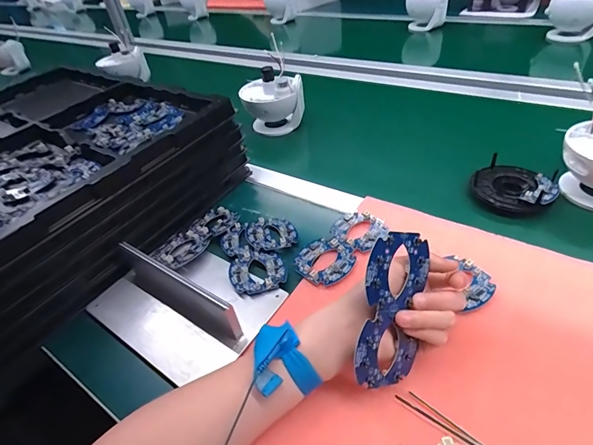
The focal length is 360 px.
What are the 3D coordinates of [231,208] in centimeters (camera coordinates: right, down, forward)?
(-9.6, -2.1, 53.8)

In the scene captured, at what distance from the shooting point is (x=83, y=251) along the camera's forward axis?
16.26 inches

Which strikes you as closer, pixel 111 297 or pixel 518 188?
pixel 111 297

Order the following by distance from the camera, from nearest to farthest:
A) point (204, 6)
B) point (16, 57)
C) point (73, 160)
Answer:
point (73, 160) → point (16, 57) → point (204, 6)

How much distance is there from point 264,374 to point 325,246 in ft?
0.653

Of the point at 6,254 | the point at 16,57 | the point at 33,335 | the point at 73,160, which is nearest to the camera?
the point at 6,254

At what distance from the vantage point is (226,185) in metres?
0.569

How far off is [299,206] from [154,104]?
0.300m

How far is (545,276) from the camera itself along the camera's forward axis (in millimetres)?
379

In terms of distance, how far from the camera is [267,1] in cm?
130.2

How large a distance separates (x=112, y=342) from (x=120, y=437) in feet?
0.680

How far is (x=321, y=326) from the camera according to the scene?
0.994 feet

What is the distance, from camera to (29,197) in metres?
0.428

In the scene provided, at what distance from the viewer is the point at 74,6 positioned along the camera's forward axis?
1923 mm

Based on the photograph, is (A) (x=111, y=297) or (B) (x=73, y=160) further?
(B) (x=73, y=160)

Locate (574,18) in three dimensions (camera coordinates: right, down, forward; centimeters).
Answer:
(67.5, -49.5, 88.0)

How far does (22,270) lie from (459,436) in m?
0.429

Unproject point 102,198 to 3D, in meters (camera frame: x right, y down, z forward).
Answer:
(-0.220, -0.027, 0.411)

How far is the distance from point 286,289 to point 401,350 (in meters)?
0.148

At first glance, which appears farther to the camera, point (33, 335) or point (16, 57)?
point (16, 57)

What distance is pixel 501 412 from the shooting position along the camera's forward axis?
0.971ft

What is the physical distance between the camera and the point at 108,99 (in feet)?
1.993

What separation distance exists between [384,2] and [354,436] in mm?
1766
